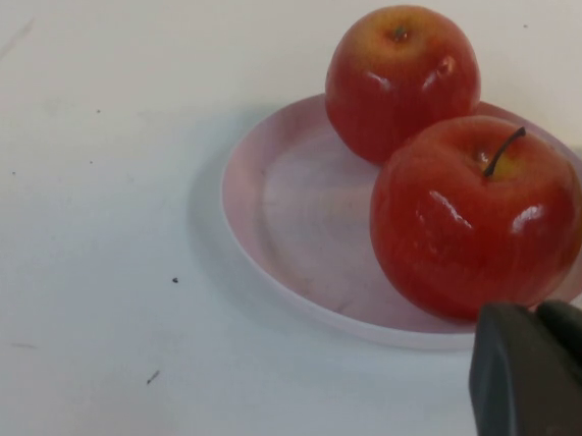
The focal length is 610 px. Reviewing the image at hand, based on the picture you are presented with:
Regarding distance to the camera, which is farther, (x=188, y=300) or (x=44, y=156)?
(x=44, y=156)

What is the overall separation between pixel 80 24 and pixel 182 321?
31.3 cm

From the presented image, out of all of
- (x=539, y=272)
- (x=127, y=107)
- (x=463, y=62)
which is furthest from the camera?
(x=127, y=107)

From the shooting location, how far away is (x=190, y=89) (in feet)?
1.35

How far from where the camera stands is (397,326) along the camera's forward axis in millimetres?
263

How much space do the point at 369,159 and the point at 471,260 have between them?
0.12 meters

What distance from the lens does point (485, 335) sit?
108 mm

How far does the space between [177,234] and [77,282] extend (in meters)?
0.05

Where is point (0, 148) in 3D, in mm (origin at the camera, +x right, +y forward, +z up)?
(-171, 364, 41)

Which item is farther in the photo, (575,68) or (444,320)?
(575,68)

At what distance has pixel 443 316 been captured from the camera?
0.828 feet

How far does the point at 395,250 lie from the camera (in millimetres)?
240

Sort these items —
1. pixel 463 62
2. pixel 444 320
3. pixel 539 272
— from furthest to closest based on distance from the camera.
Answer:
pixel 463 62 > pixel 444 320 > pixel 539 272

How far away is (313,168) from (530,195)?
14.4 cm

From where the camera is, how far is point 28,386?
24.6cm

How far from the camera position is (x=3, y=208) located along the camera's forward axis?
325mm

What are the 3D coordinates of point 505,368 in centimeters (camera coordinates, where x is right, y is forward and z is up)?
(3.2, 9.2, -2.2)

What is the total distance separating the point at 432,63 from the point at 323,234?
96mm

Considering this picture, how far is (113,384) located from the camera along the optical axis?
24.6cm

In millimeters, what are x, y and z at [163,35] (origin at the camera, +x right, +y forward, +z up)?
(-97, 469, 139)

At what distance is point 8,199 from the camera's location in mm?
330

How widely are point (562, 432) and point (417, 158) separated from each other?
0.17 meters

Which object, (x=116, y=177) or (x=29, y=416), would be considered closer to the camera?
(x=29, y=416)
